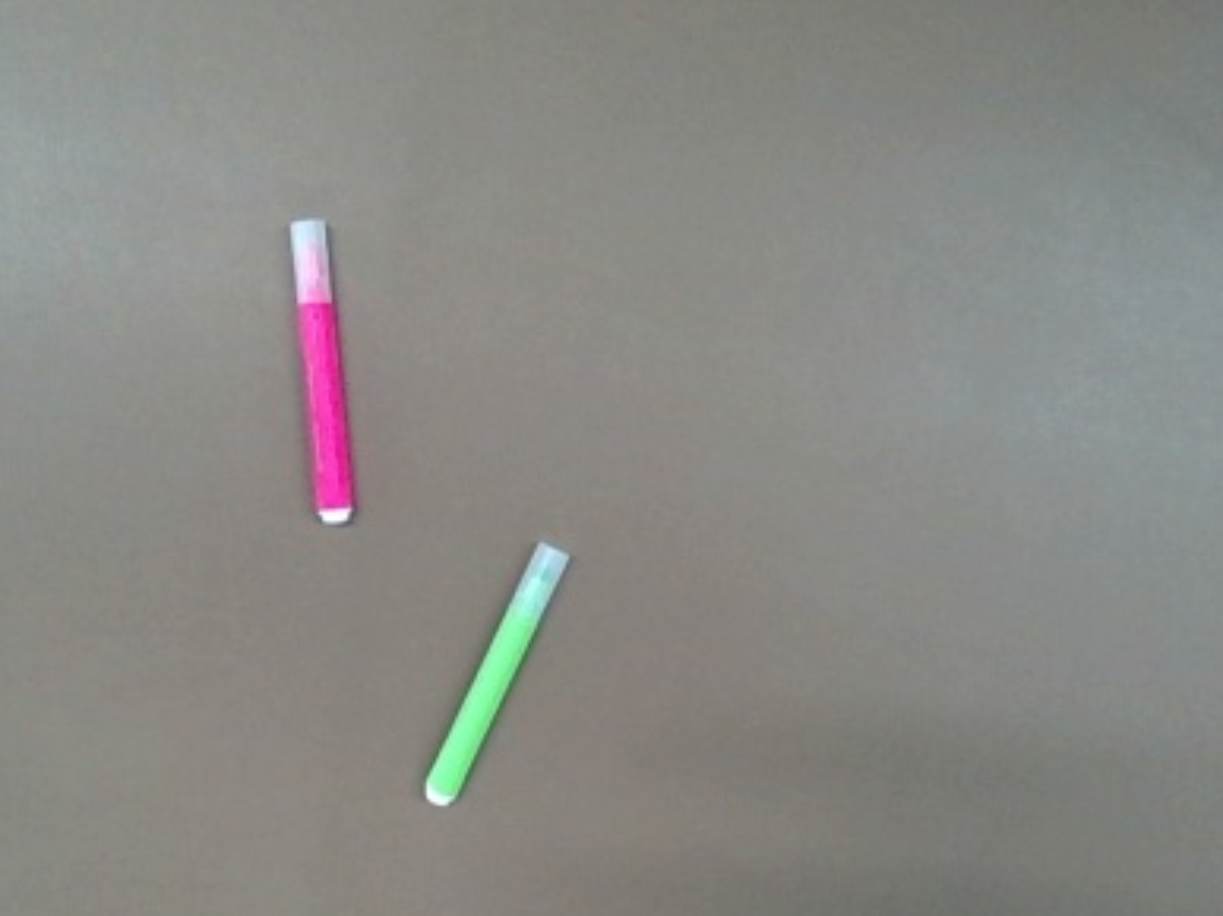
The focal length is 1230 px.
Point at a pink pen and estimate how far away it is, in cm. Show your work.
Location: (311, 235)
Edges: (310, 219), (336, 521)
Size in pixels = sqrt((336 - 310)^2 + (521 - 219)^2) = 303 px
Real size ≈ 13.2 cm
Depth = focal length * real size / size in pixels = 1230 * 13.2 / 303 = 53.6 cm
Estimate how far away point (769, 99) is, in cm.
52.7
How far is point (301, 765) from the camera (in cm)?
58.1
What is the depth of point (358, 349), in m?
0.55
